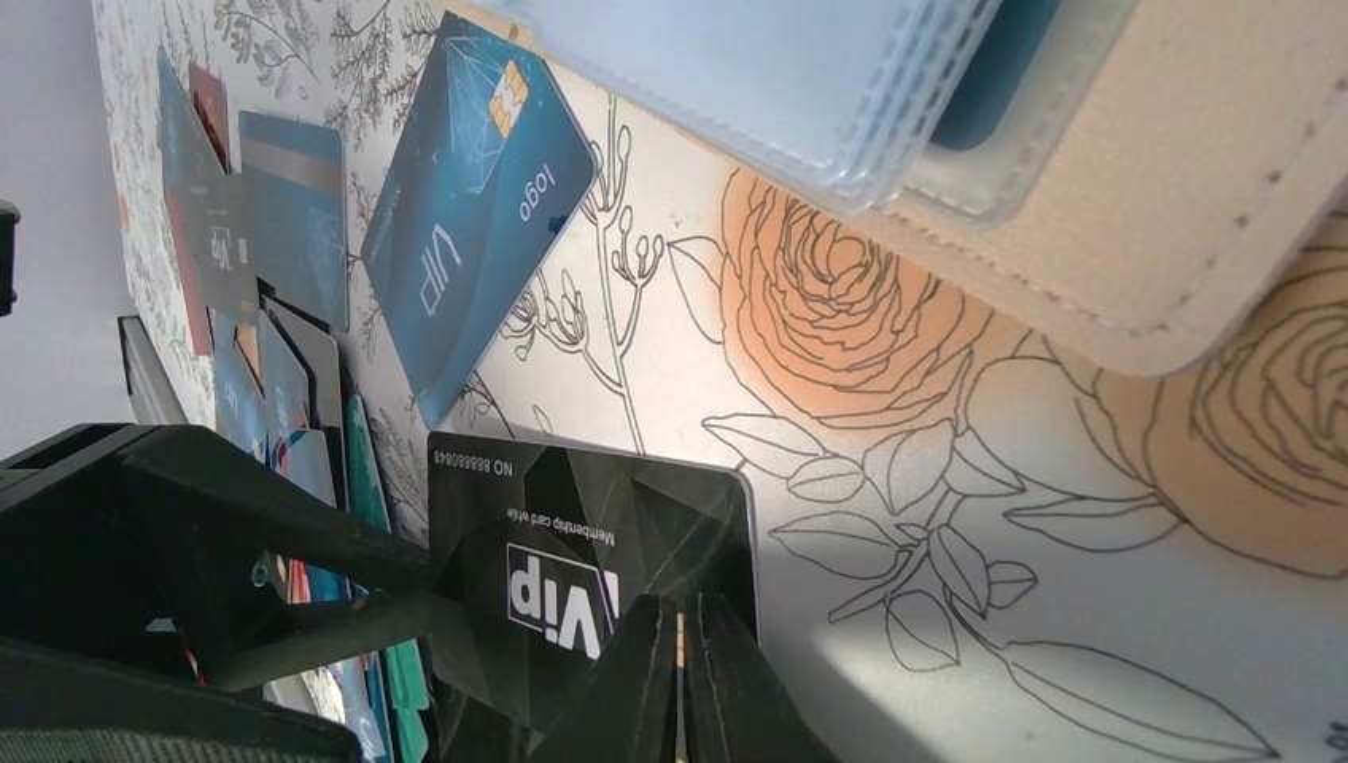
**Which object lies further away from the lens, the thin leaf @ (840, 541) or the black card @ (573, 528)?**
black card

